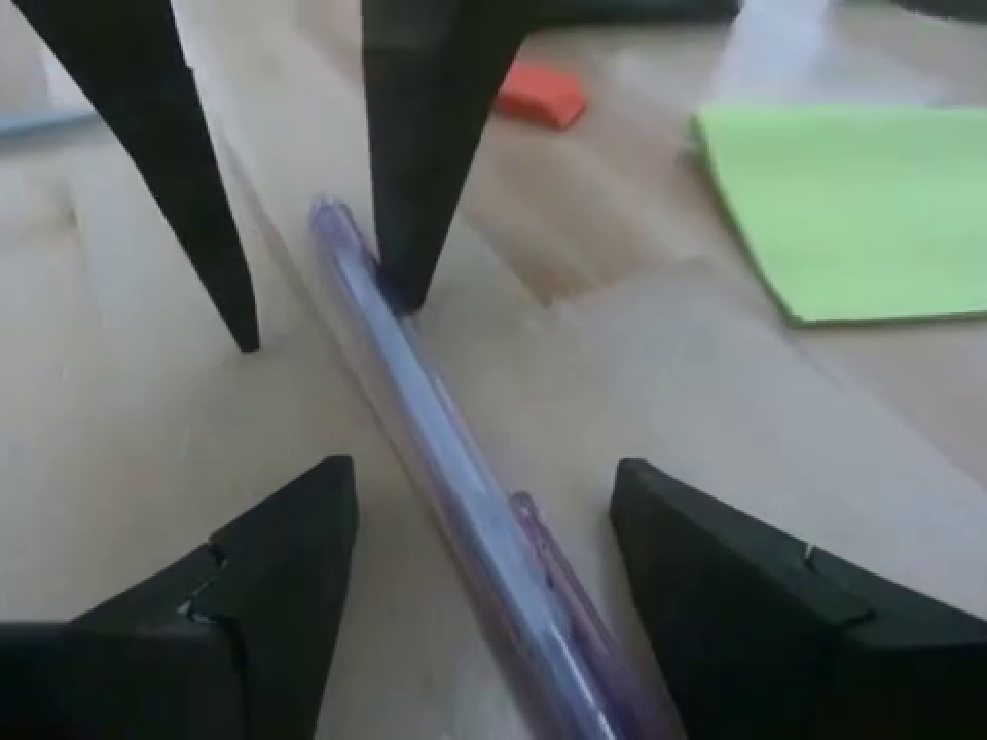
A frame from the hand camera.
how far the orange eraser at (541, 93) from gripper fingers
[a] 0.143 m [b] 0.016 m [c] 0.068 m [d] 0.032 m
Answer:
a
